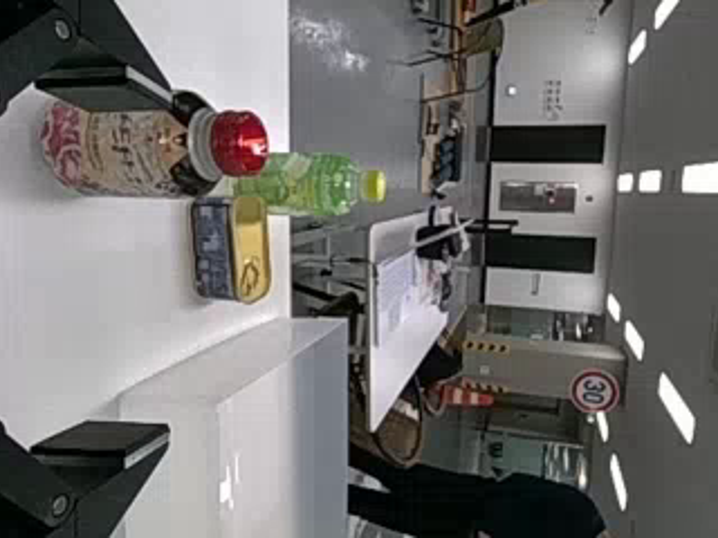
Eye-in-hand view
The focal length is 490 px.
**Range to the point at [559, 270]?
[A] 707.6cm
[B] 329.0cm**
A

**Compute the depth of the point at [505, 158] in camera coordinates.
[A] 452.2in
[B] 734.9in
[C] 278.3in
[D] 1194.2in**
C

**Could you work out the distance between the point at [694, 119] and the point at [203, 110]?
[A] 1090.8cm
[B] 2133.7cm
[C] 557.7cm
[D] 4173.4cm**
C

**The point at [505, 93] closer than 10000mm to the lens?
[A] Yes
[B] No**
A

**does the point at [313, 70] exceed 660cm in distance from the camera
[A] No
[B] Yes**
A

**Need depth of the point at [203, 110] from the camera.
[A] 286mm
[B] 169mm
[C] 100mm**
A

